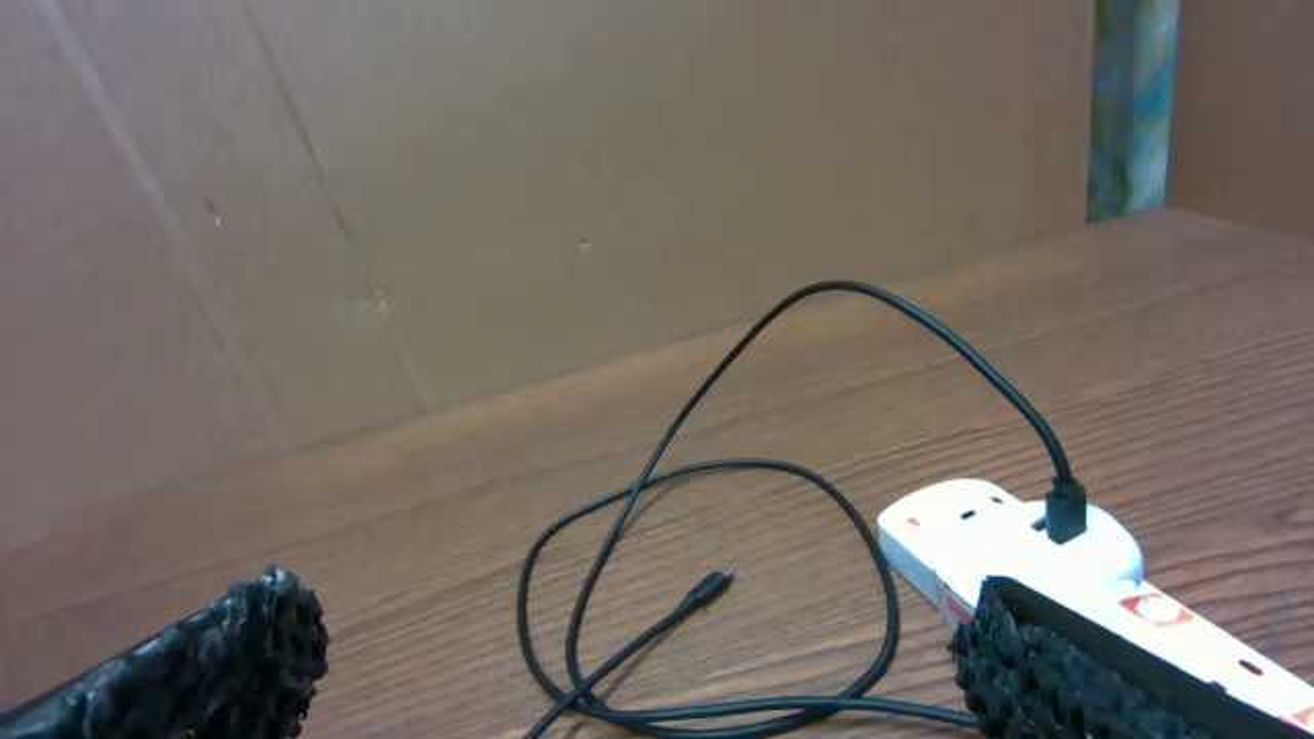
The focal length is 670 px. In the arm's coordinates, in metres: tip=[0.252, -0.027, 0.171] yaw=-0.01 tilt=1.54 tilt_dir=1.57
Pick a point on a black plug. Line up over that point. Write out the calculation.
Black plug: at (1064, 501)
Where the gripper would land: below the picture
Offset right in the picture ≈ 0.133 m
Offset up in the picture ≈ 0.141 m
Picture right, in the arm's axes = (cos(yaw), sin(yaw)) = (cos(-0.01), sin(-0.01)) = (1.000, -0.010)
Picture up, in the arm's axes = (-sin(yaw), cos(yaw)) = (0.010, 1.000)
Move = offset right * picture right + offset up * picture up = 0.133 * (1.000, -0.010) + 0.141 * (0.010, 1.000) = (0.134, 0.140) m
Target = tip + move = (0.252, -0.027) + (0.134, 0.140) = (0.386, 0.113) m
Length of the move = sqrt(0.134^2 + 0.140^2) = 0.194 m
Already lined up (within 0.02 m)? 0.194 >= 0.02, so no
